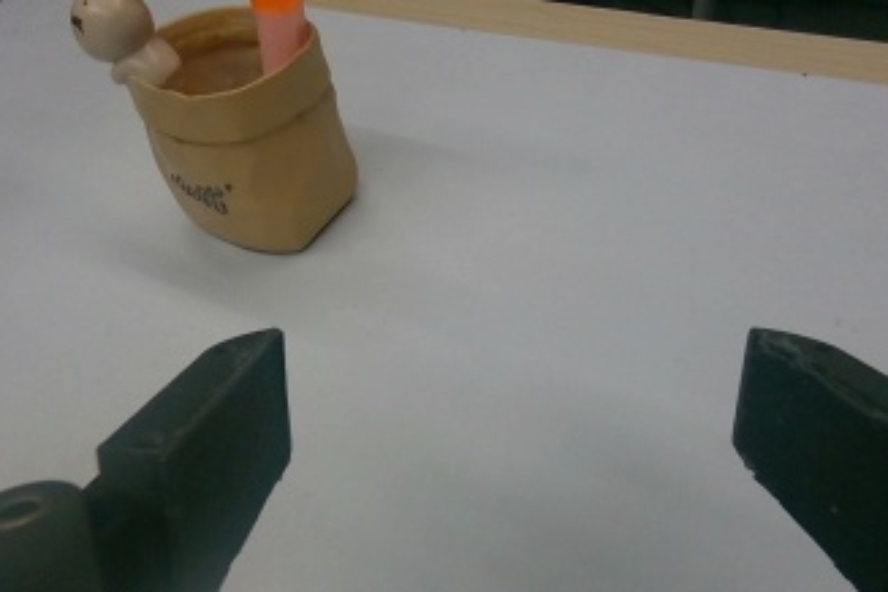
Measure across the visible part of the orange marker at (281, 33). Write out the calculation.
Physical size ≈ 1.6 cm
Endpoints: (259, 37), (305, 29)
Size in pixels = √((305 - 259)² + (37 - 29)²) = 47 px
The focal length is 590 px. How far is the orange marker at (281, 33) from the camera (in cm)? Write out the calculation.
Distance = focal length × physical size / size in pixels = 590 × 1.6 / 47 = 20.1 cm
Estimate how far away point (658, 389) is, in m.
0.199
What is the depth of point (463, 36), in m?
0.371
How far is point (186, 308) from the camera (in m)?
0.244
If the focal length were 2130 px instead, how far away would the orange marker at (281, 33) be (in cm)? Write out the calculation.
Distance = focal length × physical size / size in pixels = 2130 × 1.6 / 47 = 72.5 cm
